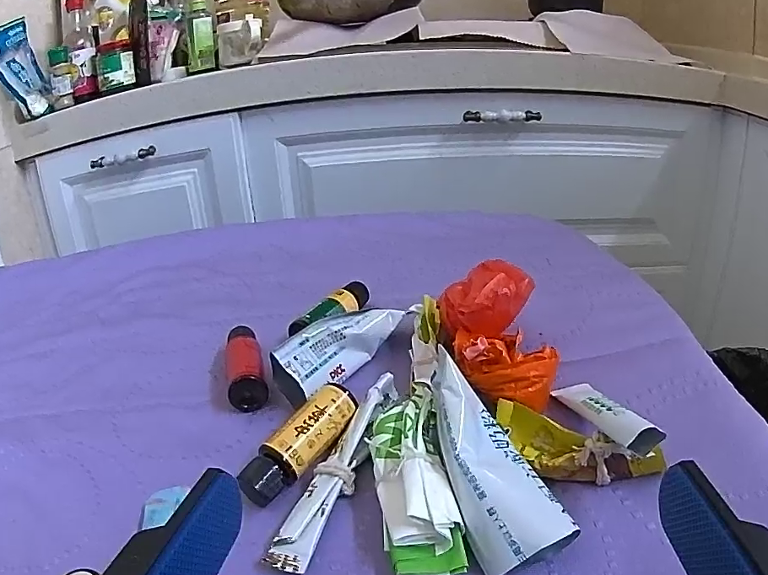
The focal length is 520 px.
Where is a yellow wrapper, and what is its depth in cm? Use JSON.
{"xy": [560, 452], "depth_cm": 22.6}
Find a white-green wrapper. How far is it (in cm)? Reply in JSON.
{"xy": [502, 479], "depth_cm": 19.8}
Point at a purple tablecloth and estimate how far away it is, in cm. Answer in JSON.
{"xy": [20, 371], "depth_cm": 29.6}
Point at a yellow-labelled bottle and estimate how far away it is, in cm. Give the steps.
Pixel: (304, 443)
Edge pixels: (280, 427), (316, 464)
Size in the image = sqrt((316 - 280)^2 + (464 - 427)^2) = 52 px
True size ≈ 2.4 cm
Distance = focal length * true size / size in the image = 520 * 2.4 / 52 = 24.0 cm
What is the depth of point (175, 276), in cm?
42.2
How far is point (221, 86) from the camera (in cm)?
63.5
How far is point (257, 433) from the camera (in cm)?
25.7
